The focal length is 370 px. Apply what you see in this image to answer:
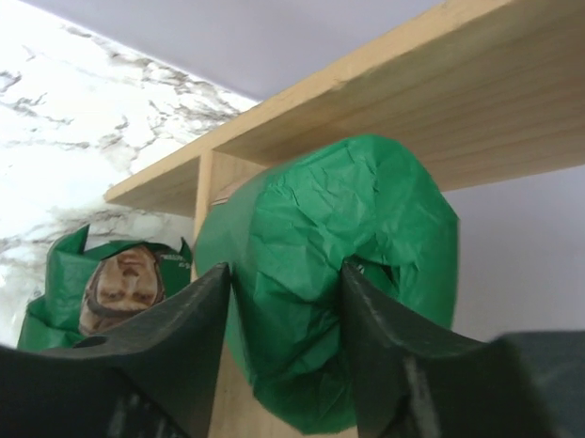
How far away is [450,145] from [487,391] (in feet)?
0.705

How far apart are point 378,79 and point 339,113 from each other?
0.034 metres

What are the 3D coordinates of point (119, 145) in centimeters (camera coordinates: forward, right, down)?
(41.7, -19.4, -8.3)

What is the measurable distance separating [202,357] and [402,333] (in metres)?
0.057

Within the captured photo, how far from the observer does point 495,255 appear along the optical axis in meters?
0.393

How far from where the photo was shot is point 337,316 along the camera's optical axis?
5.34 inches

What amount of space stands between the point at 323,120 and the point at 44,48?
344mm

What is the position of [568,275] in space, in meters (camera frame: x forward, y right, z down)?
(0.339, 0.260, 0.053)

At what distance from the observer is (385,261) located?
0.141 metres

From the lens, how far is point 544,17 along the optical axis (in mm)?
122

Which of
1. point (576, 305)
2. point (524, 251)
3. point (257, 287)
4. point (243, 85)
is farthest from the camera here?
point (243, 85)

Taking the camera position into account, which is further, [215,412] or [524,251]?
[524,251]

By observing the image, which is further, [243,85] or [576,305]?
[243,85]

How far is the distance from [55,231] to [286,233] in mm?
324

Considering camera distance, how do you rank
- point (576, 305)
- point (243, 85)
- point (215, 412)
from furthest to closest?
1. point (243, 85)
2. point (576, 305)
3. point (215, 412)

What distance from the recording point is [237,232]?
153 millimetres

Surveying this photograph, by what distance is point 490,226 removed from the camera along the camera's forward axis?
40.1cm

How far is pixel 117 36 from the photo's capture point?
1.397 ft

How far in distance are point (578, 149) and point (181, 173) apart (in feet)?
0.908

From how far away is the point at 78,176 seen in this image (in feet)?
1.257

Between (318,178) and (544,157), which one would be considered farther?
(544,157)

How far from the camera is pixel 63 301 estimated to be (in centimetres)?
31.4

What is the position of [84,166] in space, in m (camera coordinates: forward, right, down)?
(0.388, -0.219, -0.055)
